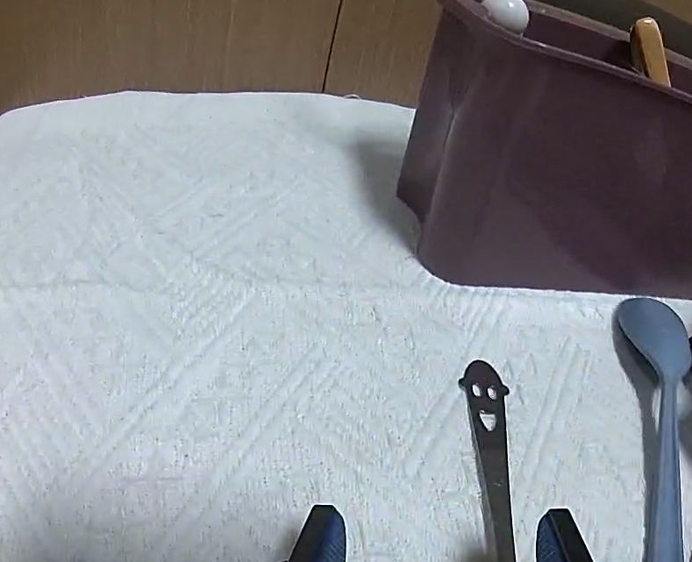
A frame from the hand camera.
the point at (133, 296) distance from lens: 18.7 cm
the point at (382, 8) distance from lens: 30.9 cm
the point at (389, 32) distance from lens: 32.1 cm
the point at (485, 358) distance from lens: 19.0 cm
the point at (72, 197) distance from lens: 22.8 cm
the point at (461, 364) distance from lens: 18.6 cm
